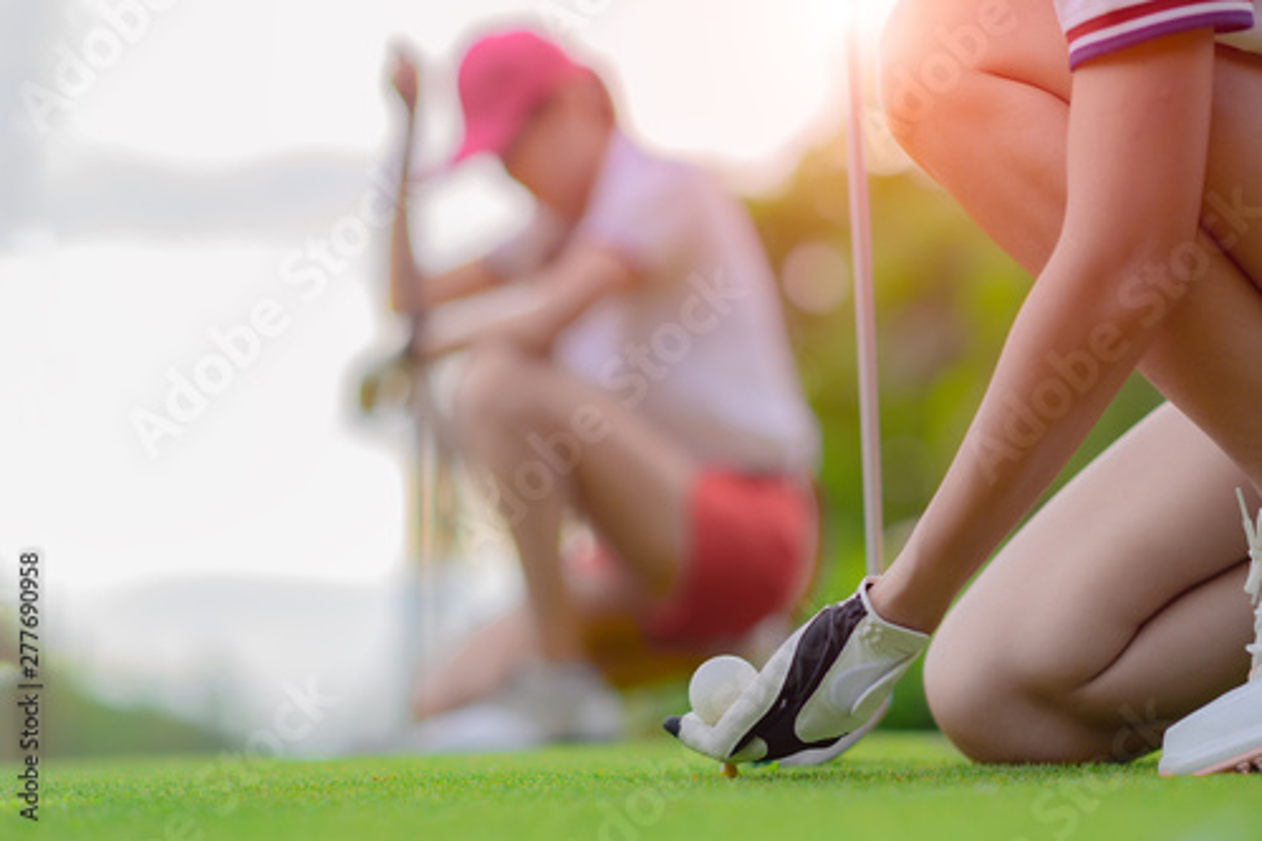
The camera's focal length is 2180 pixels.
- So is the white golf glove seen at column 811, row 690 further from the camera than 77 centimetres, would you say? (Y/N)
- Y
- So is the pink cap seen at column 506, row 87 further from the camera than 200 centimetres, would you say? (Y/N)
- Y
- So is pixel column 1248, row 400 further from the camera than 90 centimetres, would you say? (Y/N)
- Y
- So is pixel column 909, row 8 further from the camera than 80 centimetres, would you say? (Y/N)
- Y
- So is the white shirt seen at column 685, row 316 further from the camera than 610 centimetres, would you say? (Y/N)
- N
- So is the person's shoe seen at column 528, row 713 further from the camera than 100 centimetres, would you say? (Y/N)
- Y
